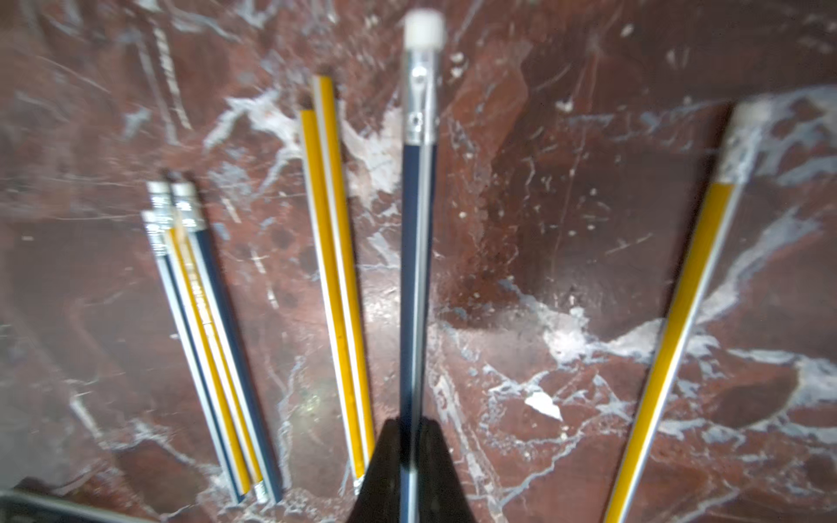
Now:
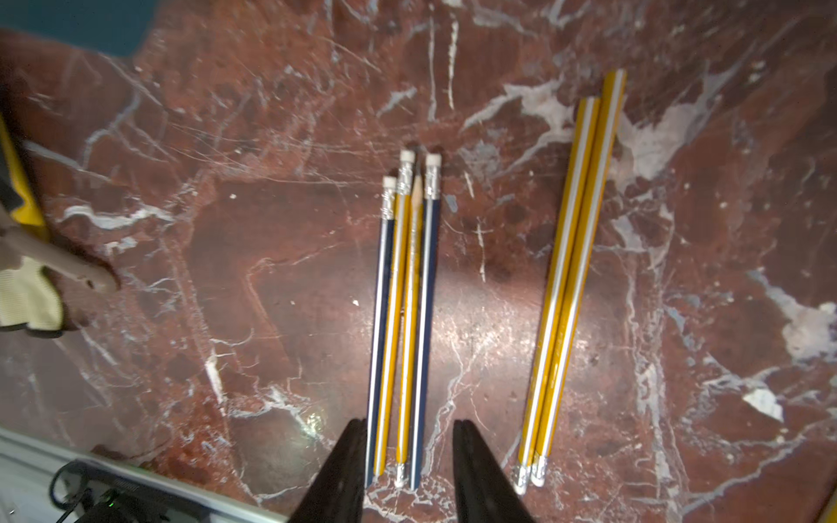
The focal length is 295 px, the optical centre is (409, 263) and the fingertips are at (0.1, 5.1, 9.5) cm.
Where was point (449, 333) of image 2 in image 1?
[264, 359]
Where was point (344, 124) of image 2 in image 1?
[96, 153]
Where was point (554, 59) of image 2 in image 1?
[264, 65]
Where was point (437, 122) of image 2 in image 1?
[181, 145]
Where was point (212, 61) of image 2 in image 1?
out of view
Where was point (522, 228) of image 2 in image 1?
[292, 252]
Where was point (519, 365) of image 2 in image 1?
[331, 385]
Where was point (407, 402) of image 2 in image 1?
[243, 427]
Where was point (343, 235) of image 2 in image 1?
[139, 271]
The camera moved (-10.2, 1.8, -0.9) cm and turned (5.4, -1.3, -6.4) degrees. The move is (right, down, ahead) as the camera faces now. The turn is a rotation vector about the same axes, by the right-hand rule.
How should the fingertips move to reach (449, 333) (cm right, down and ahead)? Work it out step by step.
Same point in image 1: (264, 359)
Lens distortion: small
With the camera's turn undone = (264, 359) rotated by (-5.4, 1.3, 6.4) degrees = (256, 372)
Shift in x = 256 - 449 = -193 px
Pixels from centre = 256 - 409 = -153 px
Depth = (focal length · move right - pixels from centre · move ahead) / shift = (295 · (-10.2) - (-153) · (-0.9)) / (-193) = (-3009 - 137.7) / (-193) = -3146.7 / (-193) = 16.3 cm
Right of the camera ≈ 2.3 cm
Down from the camera ≈ 3.6 cm
Offset = (right, down, depth) - fingertips = (2.3, 3.6, 16.3) - (0.1, 5.1, 9.5) = (2.2, -1.5, 6.8) cm
Would closing now pinch that exact spot? no
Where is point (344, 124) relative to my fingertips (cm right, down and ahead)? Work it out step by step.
Same point in image 1: (96, 153)
Lens distortion: small
With the camera's turn undone = (96, 153) rotated by (-5.4, 1.3, 6.4) degrees = (132, 154)
Shift in x = 132 - 344 = -212 px
Pixels from centre = 132 - 409 = -277 px
Depth = (focal length · move right - pixels from centre · move ahead) / shift = (295 · (-10.2) - (-277) · (-0.9)) / (-212) = (-3009 - 249.3) / (-212) = -3258.3 / (-212) = 15.4 cm
Right of the camera ≈ -3.4 cm
Down from the camera ≈ -6.8 cm
Offset = (right, down, depth) - fingertips = (-3.4, -6.8, 15.4) - (0.1, 5.1, 9.5) = (-3.5, -11.9, 5.9) cm
Would closing now pinch that exact spot? no
